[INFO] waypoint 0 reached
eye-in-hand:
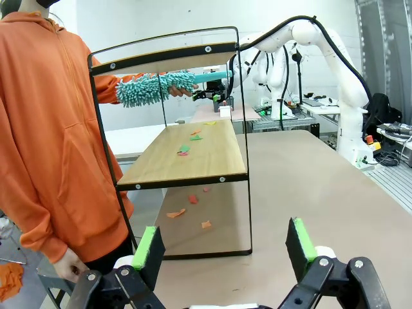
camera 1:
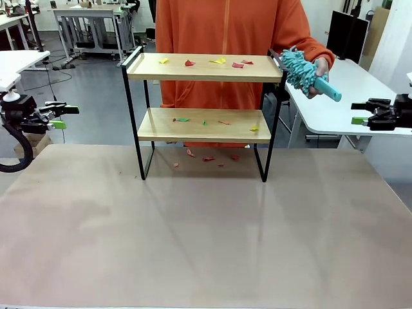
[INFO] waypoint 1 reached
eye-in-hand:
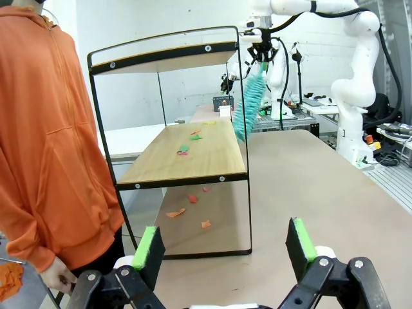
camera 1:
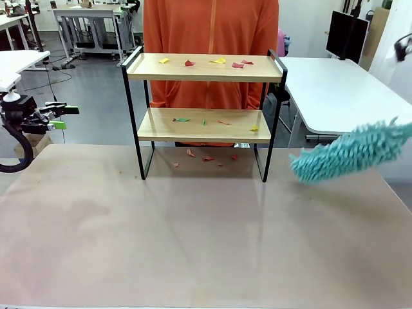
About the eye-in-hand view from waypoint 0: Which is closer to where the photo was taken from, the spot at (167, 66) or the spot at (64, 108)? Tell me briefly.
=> the spot at (167, 66)
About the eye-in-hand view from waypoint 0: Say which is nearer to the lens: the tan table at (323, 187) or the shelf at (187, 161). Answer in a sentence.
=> The nearer one is the shelf.
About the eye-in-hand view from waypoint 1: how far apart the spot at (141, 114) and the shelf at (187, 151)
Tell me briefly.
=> Estimated: 308.6 centimetres.
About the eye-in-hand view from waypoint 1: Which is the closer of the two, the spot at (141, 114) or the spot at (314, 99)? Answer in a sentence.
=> The nearer one is the spot at (314, 99).
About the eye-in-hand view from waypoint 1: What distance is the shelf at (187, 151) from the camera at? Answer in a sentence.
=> It's about 44.4 centimetres away.
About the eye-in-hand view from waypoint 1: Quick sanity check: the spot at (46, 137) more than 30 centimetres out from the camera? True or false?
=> true
